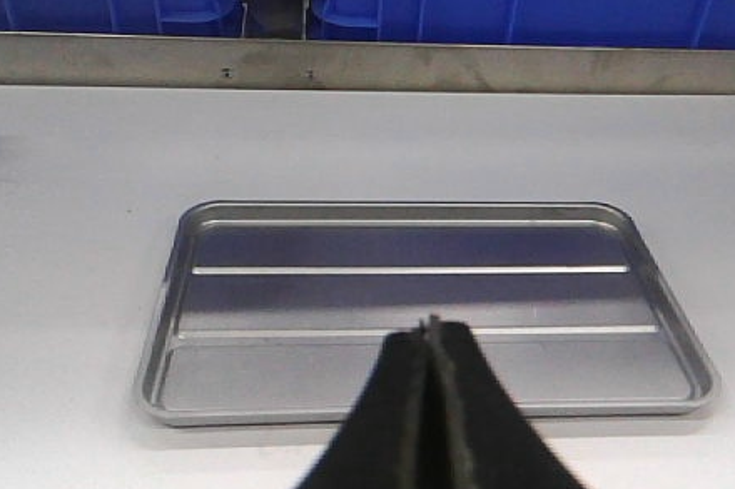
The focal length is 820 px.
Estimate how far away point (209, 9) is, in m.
0.558
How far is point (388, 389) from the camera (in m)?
0.094
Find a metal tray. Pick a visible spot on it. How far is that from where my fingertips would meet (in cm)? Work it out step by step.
Where the fingertips would meet: at (435, 390), depth ≈ 11.7 cm
Metal tray: at (283, 292), depth ≈ 38.9 cm
Ahead = object depth − fingertip depth = 38.9 − 11.7 = 27.2 cm
Right of the fingertips ≈ -6.5 cm
Down from the fingertips ≈ 2.9 cm
Distance = √(ahead² + right² + down²) = √(27.2² + (-6.5)² + 2.9²) = 28.1 cm
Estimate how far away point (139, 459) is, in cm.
30.7
